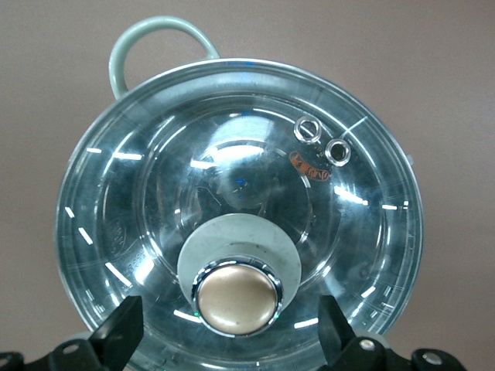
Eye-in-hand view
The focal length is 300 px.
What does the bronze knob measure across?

40 mm

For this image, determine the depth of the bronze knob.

143 mm

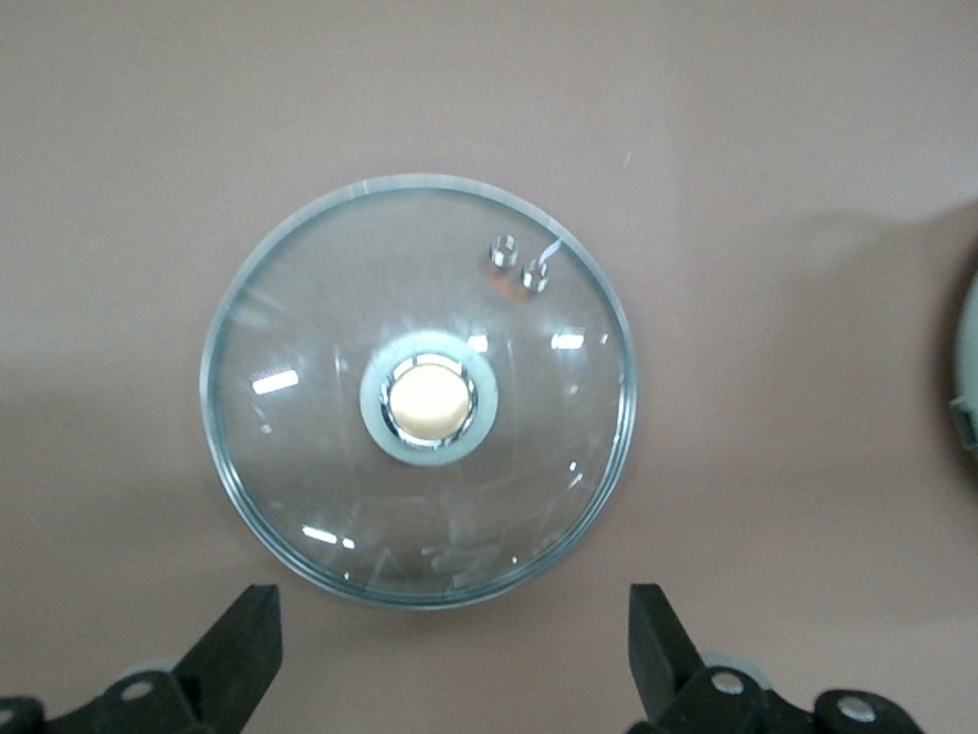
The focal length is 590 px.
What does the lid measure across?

241 mm

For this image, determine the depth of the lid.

326 mm

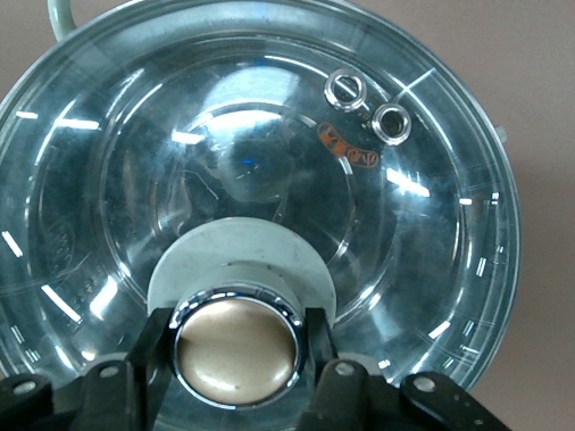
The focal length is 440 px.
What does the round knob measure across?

38 mm

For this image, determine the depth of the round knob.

138 mm

